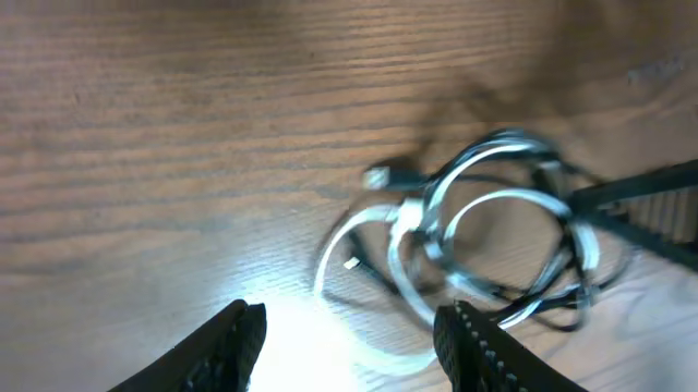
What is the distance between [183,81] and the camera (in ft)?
0.693

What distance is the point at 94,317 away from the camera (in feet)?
0.692

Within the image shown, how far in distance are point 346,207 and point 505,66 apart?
172mm

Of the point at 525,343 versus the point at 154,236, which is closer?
the point at 154,236

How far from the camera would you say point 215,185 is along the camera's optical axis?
0.224m

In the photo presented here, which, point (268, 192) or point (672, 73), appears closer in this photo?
point (268, 192)

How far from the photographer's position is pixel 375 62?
0.813 feet

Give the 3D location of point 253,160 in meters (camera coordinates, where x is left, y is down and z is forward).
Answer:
(0.064, -0.023, 0.229)

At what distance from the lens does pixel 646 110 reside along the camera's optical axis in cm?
34.0

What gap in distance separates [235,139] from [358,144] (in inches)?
3.26

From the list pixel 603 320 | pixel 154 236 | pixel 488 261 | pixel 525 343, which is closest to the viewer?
pixel 154 236

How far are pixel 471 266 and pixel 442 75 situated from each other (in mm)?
155

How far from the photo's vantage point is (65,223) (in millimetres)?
201

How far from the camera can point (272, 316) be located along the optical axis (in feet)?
0.805

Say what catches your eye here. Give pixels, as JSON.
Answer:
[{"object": "white cable", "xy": [408, 217]}]

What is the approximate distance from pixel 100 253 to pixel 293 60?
167mm

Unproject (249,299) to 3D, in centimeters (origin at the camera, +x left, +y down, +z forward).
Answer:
(6.9, 7.0, 23.9)

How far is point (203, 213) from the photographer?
224mm
